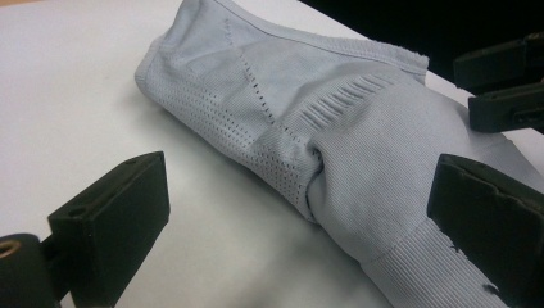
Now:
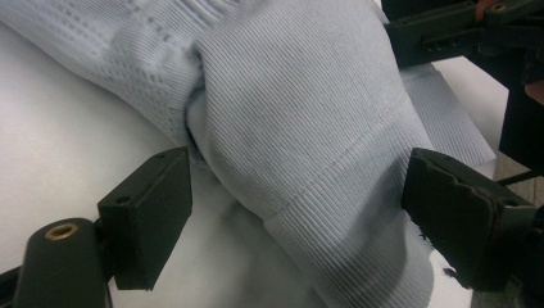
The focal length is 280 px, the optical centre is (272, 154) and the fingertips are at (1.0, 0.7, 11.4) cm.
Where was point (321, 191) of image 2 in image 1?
[408, 247]
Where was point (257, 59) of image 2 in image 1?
[359, 157]
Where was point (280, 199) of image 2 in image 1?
[378, 251]
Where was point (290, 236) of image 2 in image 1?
[384, 277]
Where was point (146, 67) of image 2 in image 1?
[284, 159]
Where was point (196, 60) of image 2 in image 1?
[315, 153]
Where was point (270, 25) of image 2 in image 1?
[366, 133]
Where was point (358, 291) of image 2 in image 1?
out of view
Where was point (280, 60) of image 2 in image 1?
[375, 157]
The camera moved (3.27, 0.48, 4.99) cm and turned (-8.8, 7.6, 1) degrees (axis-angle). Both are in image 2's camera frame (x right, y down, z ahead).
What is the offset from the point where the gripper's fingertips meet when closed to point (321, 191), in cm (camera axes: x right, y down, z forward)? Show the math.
Same point in image 1: (408, 247)
Lens distortion: small
Corrected for the turn = (408, 247) rotated by (8.8, -7.6, -1) degrees = (362, 196)
Disparity in x = 362 - 321 = 41 px
Pixels from centre = 362 - 272 = 90 px
Depth = (focal length · move right - pixels from centre · move ahead) / disparity = (280 · 3.27 - 90 · 4.99) / 41 = (915.6 - 449.1) / 41 = 466.5 / 41 = 11.4 cm
Right of the camera = (x - centre x) · depth / focal length = (321 - 272) · 11.4 / 280 = 2.0 cm
Down from the camera = (y - centre y) · depth / focal length = (191 - 154) · 11.4 / 280 = 1.5 cm
From the fingertips = (right, down, depth) - fingertips = (2.0, 1.5, 11.4) - (1.0, 0.7, 11.4) = (1.0, 0.8, 0.0) cm
Would closing now pinch that exact spot? yes
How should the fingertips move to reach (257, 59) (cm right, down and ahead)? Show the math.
Same point in image 1: (359, 157)
Lens distortion: small
Corrected for the turn = (359, 157) rotated by (8.8, -7.6, -1) degrees = (320, 113)
Disparity in x = 320 - 257 = 63 px
Pixels from centre = 320 - 272 = 48 px
Depth = (focal length · move right - pixels from centre · move ahead) / disparity = (280 · 3.27 - 48 · 4.99) / 63 = (915.6 - 239.52) / 63 = 676.08 / 63 = 10.7 cm
Right of the camera = (x - centre x) · depth / focal length = (257 - 272) · 10.7 / 280 = -0.6 cm
Down from the camera = (y - centre y) · depth / focal length = (59 - 154) · 10.7 / 280 = -3.6 cm
From the fingertips = (right, down, depth) - fingertips = (-0.6, -3.6, 10.7) - (1.0, 0.7, 11.4) = (-1.6, -4.3, -0.7) cm
Would closing now pinch that exact spot? no
